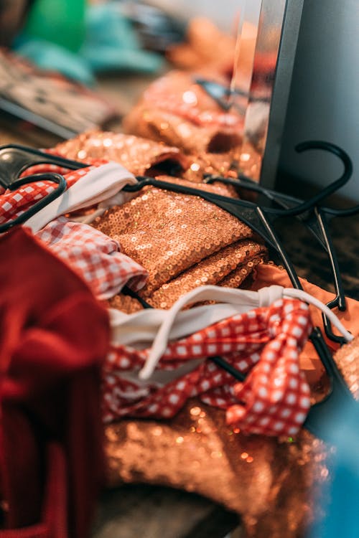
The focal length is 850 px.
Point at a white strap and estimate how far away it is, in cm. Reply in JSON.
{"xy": [232, 300], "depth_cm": 79.4}
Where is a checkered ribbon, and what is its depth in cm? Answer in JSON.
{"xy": [215, 386], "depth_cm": 77.2}
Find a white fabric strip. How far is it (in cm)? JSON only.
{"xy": [85, 194], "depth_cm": 86.4}
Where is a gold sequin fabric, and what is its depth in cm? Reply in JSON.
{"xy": [179, 238], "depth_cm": 85.3}
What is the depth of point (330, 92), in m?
1.065
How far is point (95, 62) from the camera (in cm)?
127.6
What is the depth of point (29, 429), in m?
0.674
